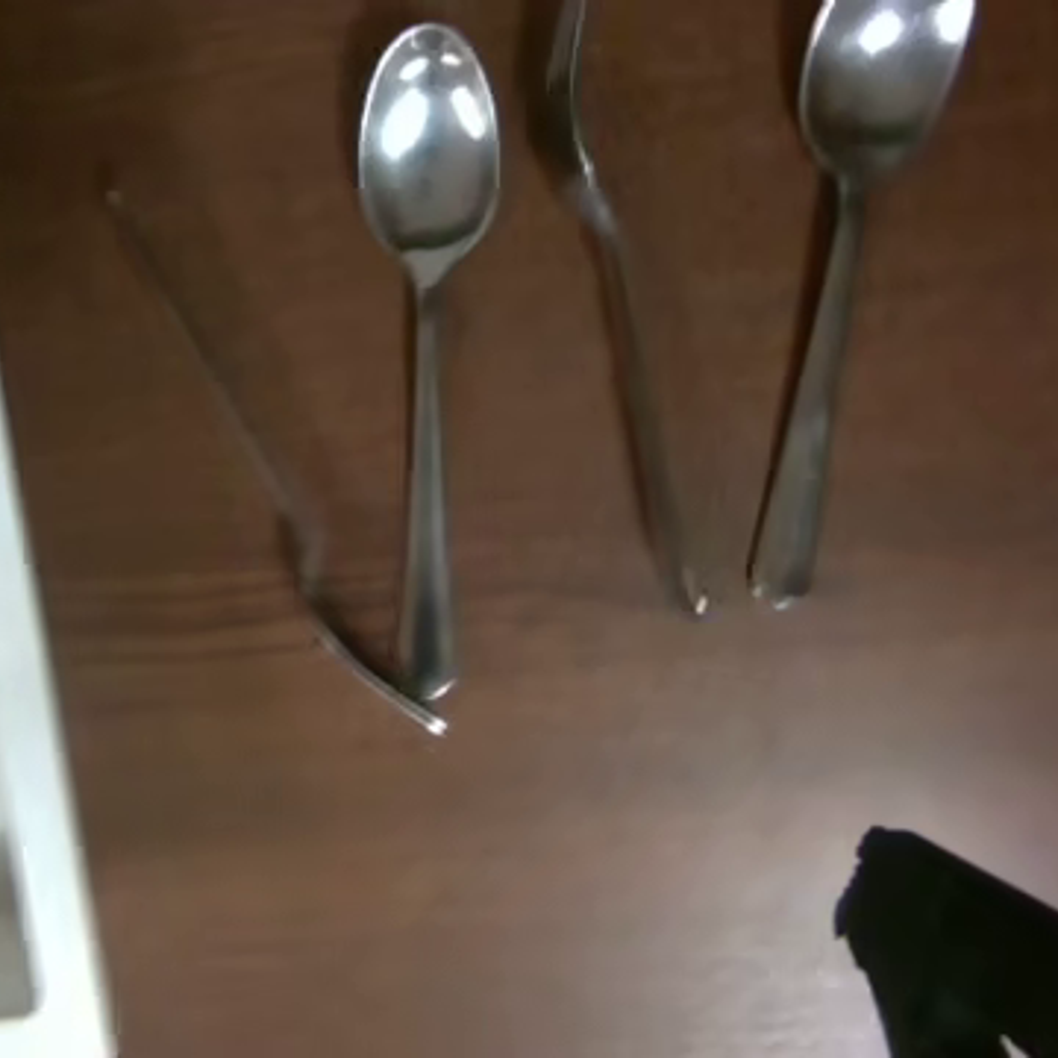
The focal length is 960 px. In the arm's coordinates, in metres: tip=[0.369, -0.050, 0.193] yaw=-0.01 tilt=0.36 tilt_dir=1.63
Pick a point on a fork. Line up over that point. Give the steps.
Fork: at (213, 377)
Spot straight below the gripper: (411, 591)
Gap right in the image ≈ -0.062 m
Gap up in the image ≈ 0.065 m
Image right, in the arm's axes = (cos(yaw), sin(yaw)) = (cos(-0.01), sin(-0.01)) = (1.000, -0.010)
Image up, in the arm's axes = (-sin(yaw), cos(yaw)) = (0.010, 1.000)
Move = gap right * image right + gap up * image up = -0.062 * (1.000, -0.010) + 0.065 * (0.010, 1.000) = (-0.061, 0.066) m
New position = tip + move = (0.369, -0.050) + (-0.061, 0.066) = (0.308, 0.016) m
Distance to move = sqrt((-0.061)^2 + 0.066^2) = 0.090 m
Lined up to begin with (within 0.02 m)? 0.090 >= 0.02, so no
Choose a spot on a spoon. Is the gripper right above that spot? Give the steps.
Spoon: at (430, 177)
Spot straight below the gripper: (411, 591)
Gap right in the image ≈ 0.005 m
Gap up in the image ≈ 0.122 m
Image right, in the arm's axes = (cos(yaw), sin(yaw)) = (cos(-0.01), sin(-0.01)) = (1.000, -0.010)
Image up, in the arm's axes = (-sin(yaw), cos(yaw)) = (0.010, 1.000)
Move = gap right * image right + gap up * image up = 0.005 * (1.000, -0.010) + 0.122 * (0.010, 1.000) = (0.006, 0.122) m
New position = tip + move = (0.369, -0.050) + (0.006, 0.122) = (0.375, 0.072) m
Distance to move = sqrt(0.006^2 + 0.122^2) = 0.122 m
Lined up (within 0.02 m)? 0.122 >= 0.02, so no
